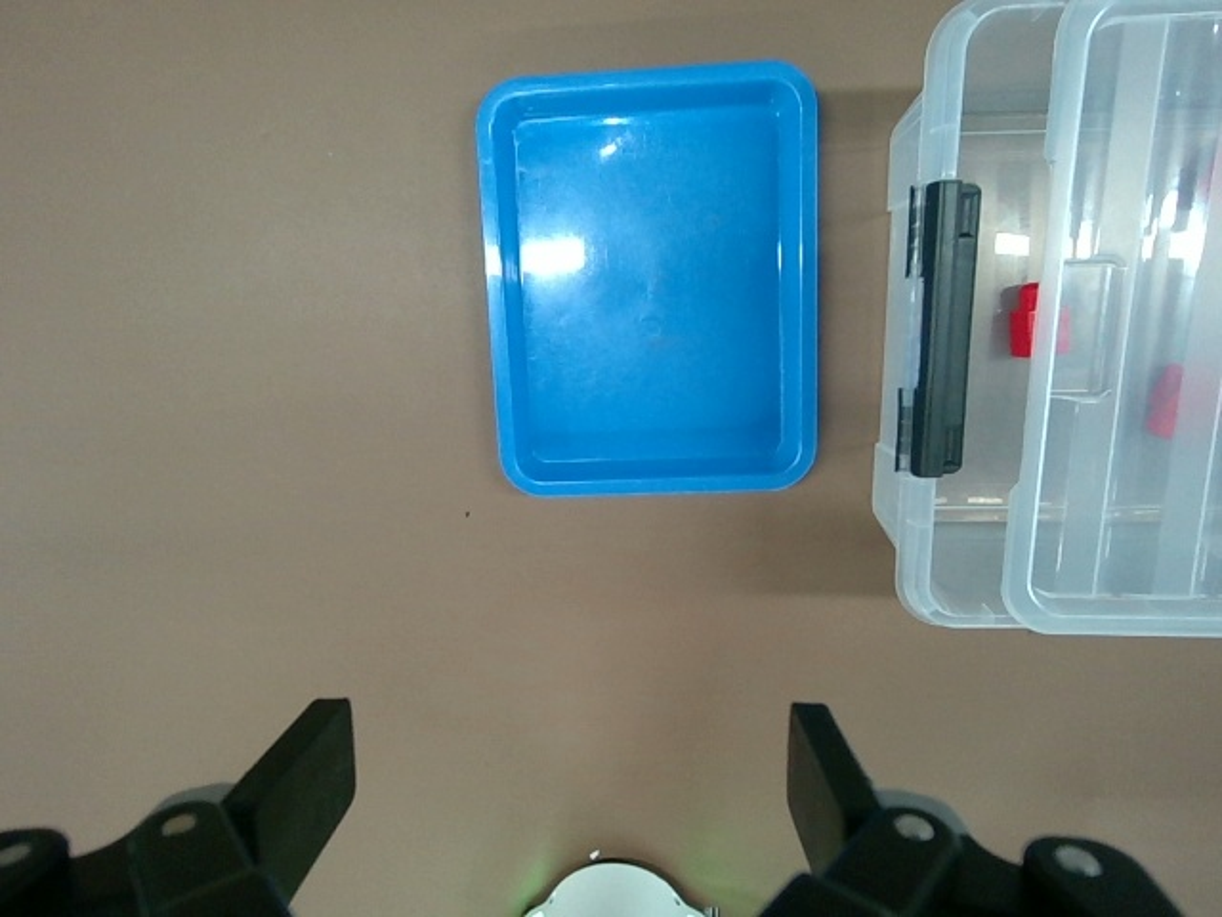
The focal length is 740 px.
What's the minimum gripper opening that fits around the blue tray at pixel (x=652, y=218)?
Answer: I'd estimate 0.265 m.
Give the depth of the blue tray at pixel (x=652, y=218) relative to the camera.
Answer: It's about 0.608 m away.
